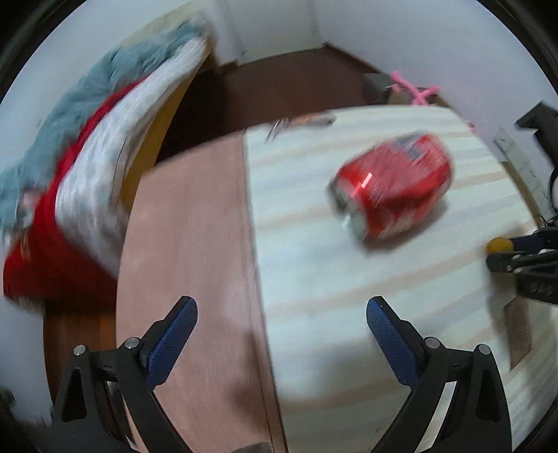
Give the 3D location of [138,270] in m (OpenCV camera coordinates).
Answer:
(-0.171, 0.041, 0.212)

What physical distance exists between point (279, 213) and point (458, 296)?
0.624ft

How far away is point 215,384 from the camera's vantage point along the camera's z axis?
145 millimetres

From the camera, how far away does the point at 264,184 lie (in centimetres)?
22.8

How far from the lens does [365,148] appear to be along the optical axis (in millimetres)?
228

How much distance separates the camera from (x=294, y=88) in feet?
3.738

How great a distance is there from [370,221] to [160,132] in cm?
69.4

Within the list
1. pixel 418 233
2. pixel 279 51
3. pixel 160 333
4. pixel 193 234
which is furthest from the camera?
pixel 279 51

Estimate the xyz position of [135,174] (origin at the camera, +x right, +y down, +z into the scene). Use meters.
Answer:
(-0.326, -0.137, 0.383)

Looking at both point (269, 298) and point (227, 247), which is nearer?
point (269, 298)

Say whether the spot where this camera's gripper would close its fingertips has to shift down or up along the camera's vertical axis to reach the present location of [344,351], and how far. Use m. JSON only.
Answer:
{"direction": "down", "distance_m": 0.054}

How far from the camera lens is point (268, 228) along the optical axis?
20.3cm

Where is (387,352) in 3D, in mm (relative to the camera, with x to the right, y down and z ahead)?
(48, 54, 79)

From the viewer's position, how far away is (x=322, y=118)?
26.8cm

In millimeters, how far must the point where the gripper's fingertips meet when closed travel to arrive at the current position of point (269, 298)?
46

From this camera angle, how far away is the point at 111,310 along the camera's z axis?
680 mm

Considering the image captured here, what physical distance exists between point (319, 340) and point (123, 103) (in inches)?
36.51

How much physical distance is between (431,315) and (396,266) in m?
0.054

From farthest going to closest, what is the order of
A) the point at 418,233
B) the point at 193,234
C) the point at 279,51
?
the point at 279,51 > the point at 193,234 > the point at 418,233

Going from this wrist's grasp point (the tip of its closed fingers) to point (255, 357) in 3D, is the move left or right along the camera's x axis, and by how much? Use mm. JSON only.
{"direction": "left", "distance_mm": 20}

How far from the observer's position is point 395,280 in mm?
158

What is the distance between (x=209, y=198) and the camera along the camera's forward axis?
9.27 inches

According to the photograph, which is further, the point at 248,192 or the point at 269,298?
the point at 248,192

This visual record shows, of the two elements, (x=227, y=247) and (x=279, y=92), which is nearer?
(x=227, y=247)

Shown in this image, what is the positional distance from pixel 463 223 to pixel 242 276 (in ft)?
0.753

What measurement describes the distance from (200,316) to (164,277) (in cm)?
6.3

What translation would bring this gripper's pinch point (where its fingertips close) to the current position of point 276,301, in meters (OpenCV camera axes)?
(-0.003, 0.019, 0.040)
